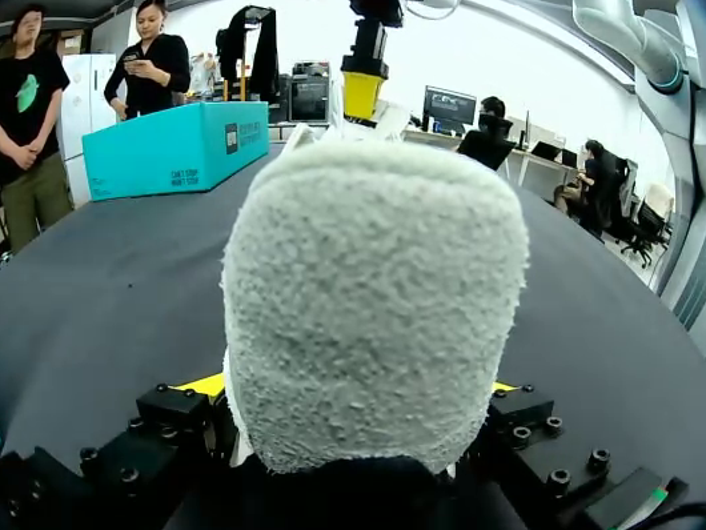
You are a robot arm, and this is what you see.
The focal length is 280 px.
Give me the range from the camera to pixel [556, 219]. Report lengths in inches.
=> Pixel [556, 219] sits about 16.4 in away.
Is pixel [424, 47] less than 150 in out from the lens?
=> yep
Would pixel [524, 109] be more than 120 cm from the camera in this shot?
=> yep
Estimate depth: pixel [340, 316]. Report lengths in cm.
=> It's 4.5 cm away.
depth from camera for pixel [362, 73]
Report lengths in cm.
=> Its depth is about 15.7 cm.
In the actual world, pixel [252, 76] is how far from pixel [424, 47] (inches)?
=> Straight line: 72.8 in.
